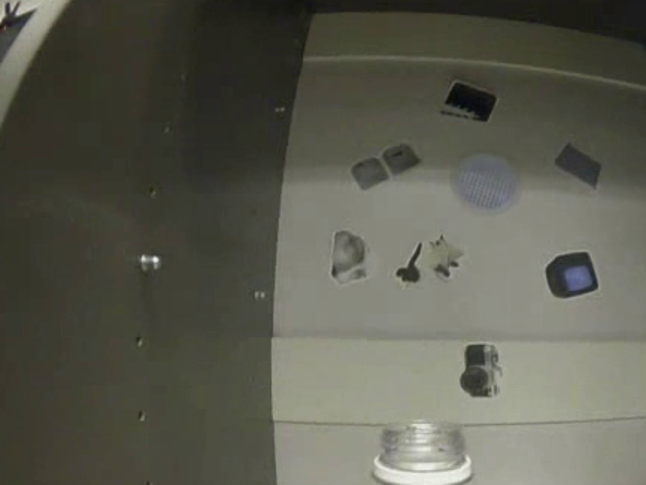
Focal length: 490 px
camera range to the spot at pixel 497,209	39.6 centimeters
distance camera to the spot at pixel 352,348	37.5 centimeters
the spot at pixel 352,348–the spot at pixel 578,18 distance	45.5 centimeters
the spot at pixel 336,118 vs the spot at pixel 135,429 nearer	The spot at pixel 135,429
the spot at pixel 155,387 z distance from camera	19.8 centimeters
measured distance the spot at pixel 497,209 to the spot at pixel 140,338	31.7 centimeters
